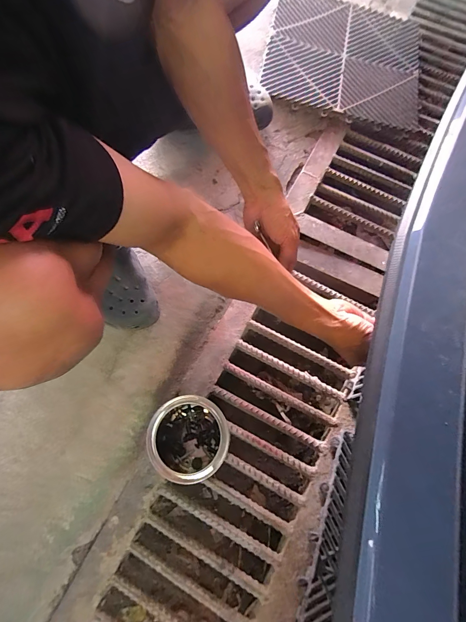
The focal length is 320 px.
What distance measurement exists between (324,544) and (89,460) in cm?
39.3

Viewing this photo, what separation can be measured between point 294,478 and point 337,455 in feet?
0.451

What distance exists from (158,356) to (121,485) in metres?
0.219

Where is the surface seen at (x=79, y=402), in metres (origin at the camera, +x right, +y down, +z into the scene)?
(-0.263, 0.157, 0.545)

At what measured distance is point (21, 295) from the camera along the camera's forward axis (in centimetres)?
18.9

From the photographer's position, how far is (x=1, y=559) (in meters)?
0.478

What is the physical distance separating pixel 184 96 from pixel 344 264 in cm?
43.3

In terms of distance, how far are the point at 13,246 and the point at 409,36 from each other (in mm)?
1231

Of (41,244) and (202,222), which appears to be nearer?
(41,244)

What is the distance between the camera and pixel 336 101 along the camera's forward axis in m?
0.782

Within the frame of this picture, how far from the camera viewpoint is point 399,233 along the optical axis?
0.427 m

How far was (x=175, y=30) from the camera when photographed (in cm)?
34.2

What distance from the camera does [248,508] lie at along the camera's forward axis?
52.0 cm

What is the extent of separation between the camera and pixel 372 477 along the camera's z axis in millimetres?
320

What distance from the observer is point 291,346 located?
0.611 m

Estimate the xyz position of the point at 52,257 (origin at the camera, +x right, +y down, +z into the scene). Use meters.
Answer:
(-0.119, -0.035, 0.209)

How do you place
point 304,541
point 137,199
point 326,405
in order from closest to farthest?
1. point 137,199
2. point 304,541
3. point 326,405

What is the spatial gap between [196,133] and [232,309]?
0.386 m

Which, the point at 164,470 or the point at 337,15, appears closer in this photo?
the point at 164,470

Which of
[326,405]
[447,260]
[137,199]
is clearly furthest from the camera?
[326,405]

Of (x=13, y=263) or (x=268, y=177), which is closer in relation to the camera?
(x=13, y=263)

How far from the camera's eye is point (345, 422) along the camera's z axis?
0.557 m

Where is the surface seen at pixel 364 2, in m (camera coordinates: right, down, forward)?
(0.397, -0.927, 0.957)
